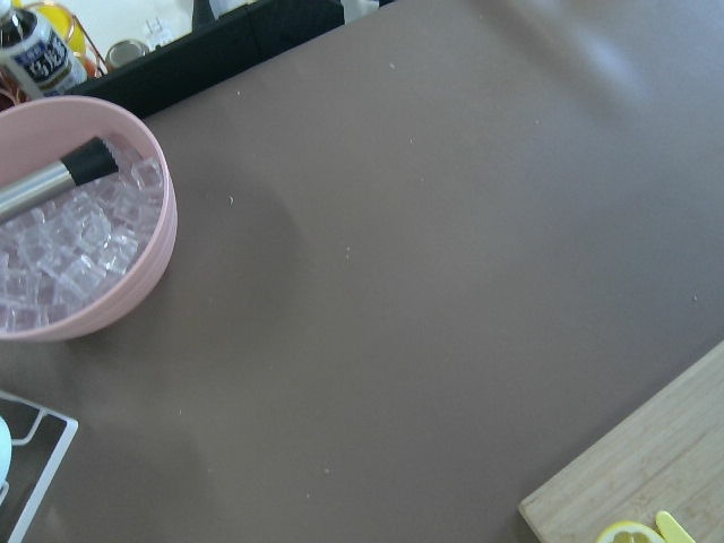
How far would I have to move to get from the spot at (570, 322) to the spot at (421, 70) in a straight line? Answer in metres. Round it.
0.29 m.
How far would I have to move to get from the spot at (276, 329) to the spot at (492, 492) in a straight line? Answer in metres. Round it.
0.21 m.
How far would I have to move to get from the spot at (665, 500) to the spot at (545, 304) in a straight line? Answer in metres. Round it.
0.16 m.
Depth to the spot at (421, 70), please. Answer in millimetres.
541 mm.
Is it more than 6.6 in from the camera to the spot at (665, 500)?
Yes.
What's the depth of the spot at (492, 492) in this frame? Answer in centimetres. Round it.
39 cm.
